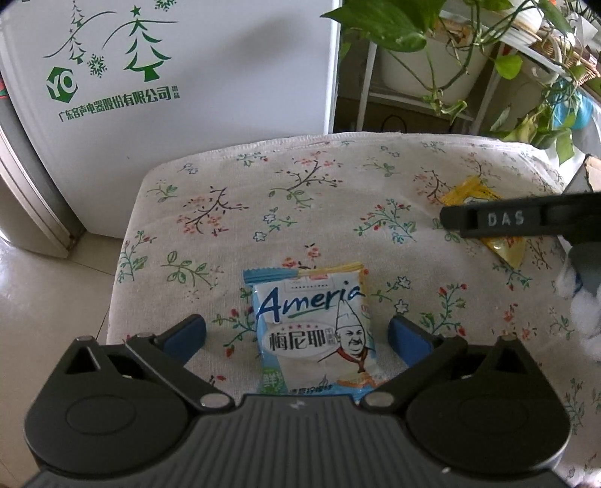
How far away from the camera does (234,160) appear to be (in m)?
0.248

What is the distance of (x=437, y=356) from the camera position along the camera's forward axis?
0.077m

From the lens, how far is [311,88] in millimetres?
225

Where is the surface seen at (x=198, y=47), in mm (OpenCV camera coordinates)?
(-90, -187, 194)

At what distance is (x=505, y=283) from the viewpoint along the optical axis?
0.542 ft

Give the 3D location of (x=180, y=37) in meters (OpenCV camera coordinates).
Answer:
(-0.107, -0.197, 0.183)

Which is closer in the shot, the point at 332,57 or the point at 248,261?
the point at 248,261

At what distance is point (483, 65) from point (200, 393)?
605 mm

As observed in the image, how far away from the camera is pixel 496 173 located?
25.5 centimetres

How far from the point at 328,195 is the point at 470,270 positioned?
123 mm

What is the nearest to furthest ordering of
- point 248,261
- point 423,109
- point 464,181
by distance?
1. point 248,261
2. point 464,181
3. point 423,109

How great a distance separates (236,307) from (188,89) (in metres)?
0.222

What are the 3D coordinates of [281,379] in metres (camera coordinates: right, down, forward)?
(-0.008, 0.063, 0.129)

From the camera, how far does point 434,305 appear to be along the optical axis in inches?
6.18

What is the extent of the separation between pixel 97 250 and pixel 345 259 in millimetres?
595

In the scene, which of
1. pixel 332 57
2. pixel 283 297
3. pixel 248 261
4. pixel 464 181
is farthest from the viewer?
pixel 464 181

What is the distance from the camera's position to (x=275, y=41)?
0.188m

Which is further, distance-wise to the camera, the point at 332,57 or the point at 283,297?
the point at 332,57

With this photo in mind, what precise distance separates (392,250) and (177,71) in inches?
10.08

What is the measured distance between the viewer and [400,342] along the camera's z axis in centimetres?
12.4

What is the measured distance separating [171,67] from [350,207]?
22.0cm

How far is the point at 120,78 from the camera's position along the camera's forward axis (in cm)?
21.5
